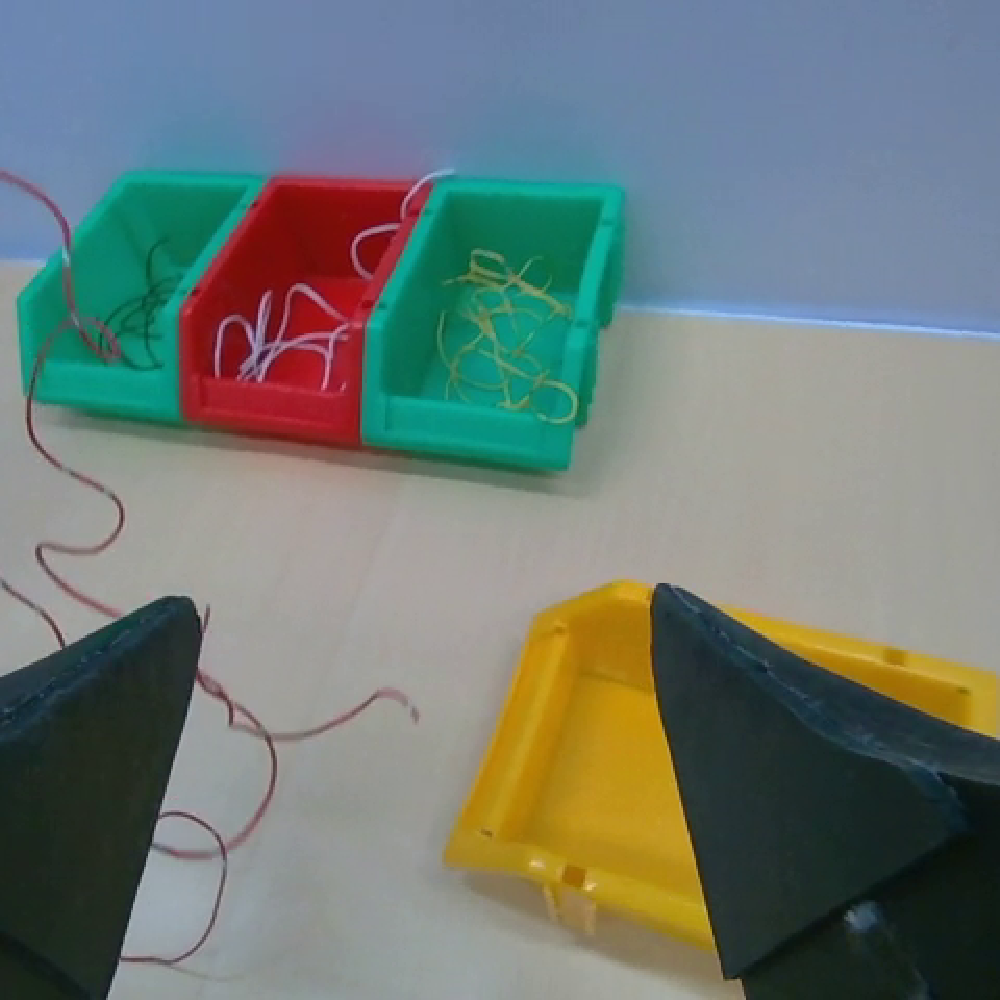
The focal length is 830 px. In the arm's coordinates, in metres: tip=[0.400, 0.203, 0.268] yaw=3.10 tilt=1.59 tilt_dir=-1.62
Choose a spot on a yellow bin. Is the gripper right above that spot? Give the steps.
Yellow bin: at (573, 811)
Spot straight below the gripper: (535, 945)
Gap right in the image ~ 0.021 m
Gap up in the image ~ 0.051 m
Image right, in the arm's axes = (cos(yaw), sin(yaw)) = (cos(3.10), sin(3.10)) = (-0.999, 0.042)
Image up, in the arm's axes = (-sin(yaw), cos(yaw)) = (-0.042, -0.999)
Move = gap right * image right + gap up * image up = 0.021 * (-0.999, 0.042) + 0.051 * (-0.042, -0.999) = (-0.023, -0.050) m
Target = tip + move = (0.400, 0.203) + (-0.023, -0.050) = (0.377, 0.153) m
Distance to move = sqrt((-0.023)**2 + (-0.050)**2) = 0.055 m
Lined up (within 0.02 m)? 0.055 >= 0.02, so no
